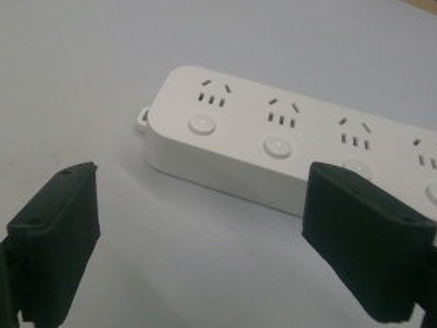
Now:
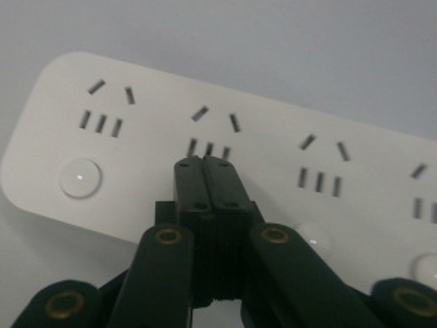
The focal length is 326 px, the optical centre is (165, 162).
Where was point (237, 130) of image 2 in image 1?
[297, 111]
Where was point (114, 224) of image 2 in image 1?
[226, 149]
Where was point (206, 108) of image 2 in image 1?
[276, 99]
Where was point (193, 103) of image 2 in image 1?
[268, 96]
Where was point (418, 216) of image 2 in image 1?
[423, 165]
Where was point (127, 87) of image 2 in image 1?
[225, 84]
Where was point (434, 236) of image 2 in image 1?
[436, 175]
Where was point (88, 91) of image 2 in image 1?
[201, 84]
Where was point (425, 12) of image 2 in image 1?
[398, 85]
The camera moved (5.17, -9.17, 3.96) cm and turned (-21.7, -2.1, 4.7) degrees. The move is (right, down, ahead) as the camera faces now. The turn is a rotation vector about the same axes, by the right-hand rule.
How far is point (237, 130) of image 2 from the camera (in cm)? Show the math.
Same point in image 1: (297, 111)
Lens distortion: small
Corrected for the turn = (297, 111) rotated by (21.7, 2.1, -4.7) degrees = (322, -47)
Parallax in y = -47 − 130 = -177 px
Pixels from centre = -47 − 162 = -209 px
Depth = (focal length × move down − pixels from centre × move ahead) ÷ parallax = (326 × (-9.17) − (-209) × 3.96) ÷ (-177) = (-2989.42 − (-827.64)) ÷ (-177) = -2161.78 ÷ (-177) = 12.2 cm
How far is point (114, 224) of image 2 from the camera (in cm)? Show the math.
Same point in image 1: (226, 149)
Lens distortion: small
Corrected for the turn = (226, 149) rotated by (21.7, 2.1, -4.7) degrees = (238, 10)
Parallax in y = 10 − 224 = -214 px
Pixels from centre = 10 − 162 = -152 px
Depth = (focal length × move down − pixels from centre × move ahead) ÷ parallax = (326 × (-9.17) − (-152) × 3.96) ÷ (-214) = (-2989.42 − (-601.92)) ÷ (-214) = -2387.5 ÷ (-214) = 11.2 cm
